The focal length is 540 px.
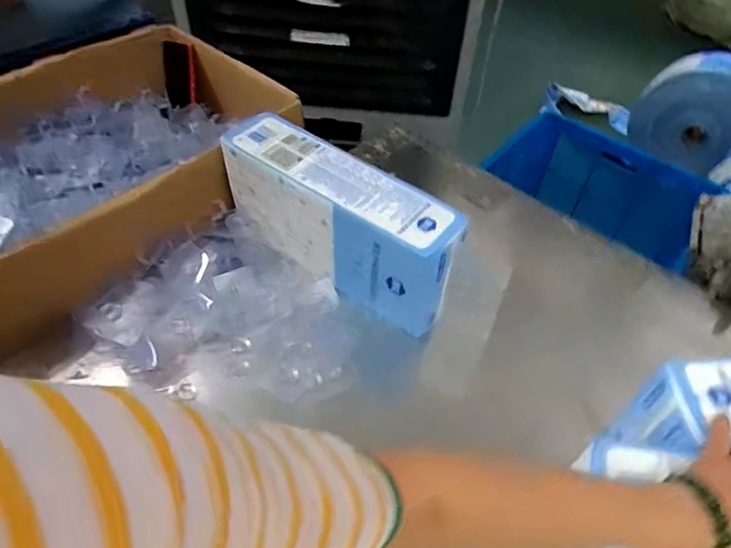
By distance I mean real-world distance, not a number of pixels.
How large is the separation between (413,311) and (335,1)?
2.412ft

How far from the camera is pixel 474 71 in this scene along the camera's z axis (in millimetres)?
1156

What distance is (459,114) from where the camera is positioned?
1.249m

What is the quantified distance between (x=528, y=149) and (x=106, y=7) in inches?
54.15

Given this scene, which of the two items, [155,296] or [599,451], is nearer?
[599,451]

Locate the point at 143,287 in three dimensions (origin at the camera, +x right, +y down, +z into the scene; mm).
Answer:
(-283, 18, 695)

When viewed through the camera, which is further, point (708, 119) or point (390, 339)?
point (708, 119)

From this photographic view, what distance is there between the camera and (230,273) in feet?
2.347

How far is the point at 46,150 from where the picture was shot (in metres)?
0.862

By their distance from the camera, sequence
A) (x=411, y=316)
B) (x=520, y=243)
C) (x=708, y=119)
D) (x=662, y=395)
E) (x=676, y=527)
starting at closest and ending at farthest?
1. (x=676, y=527)
2. (x=662, y=395)
3. (x=411, y=316)
4. (x=520, y=243)
5. (x=708, y=119)

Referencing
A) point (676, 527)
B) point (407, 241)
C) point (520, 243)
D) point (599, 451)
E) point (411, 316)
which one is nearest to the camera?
point (676, 527)

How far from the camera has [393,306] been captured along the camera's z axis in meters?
0.675

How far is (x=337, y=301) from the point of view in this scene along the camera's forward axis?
0.716 m

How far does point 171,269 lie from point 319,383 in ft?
0.808

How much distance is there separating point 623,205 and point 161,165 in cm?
138.2

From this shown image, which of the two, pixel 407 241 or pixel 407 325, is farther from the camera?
pixel 407 325

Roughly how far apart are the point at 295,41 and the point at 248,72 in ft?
0.987

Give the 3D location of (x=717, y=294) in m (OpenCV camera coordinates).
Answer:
(0.502, 0.030, 0.761)

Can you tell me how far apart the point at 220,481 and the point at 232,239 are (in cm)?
56.2

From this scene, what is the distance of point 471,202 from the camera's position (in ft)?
2.907

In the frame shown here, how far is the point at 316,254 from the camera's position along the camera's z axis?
728 mm

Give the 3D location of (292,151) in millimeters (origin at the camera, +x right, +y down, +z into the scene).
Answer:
(-93, -156, 689)

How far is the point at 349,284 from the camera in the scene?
68.6 cm
